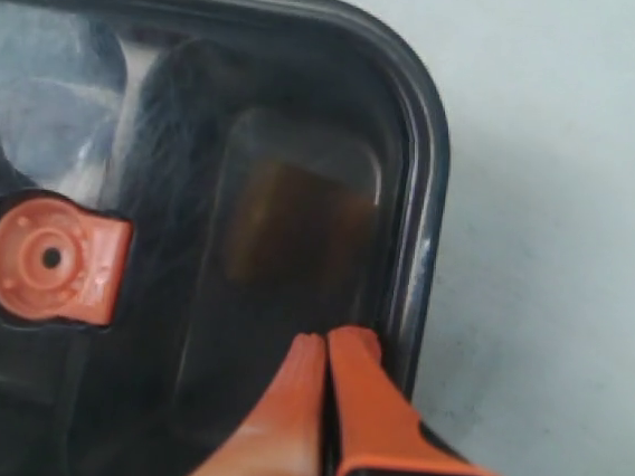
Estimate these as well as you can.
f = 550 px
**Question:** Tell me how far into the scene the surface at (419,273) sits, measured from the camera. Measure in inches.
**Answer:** That's 4.7 in.

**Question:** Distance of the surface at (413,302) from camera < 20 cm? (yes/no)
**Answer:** Yes

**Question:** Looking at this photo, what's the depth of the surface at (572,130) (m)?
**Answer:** 0.184 m or so.

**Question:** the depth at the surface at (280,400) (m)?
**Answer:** I'd estimate 0.088 m.

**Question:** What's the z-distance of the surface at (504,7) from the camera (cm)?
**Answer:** Maybe 19.0 cm.

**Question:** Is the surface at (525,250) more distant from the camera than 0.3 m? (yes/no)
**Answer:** No

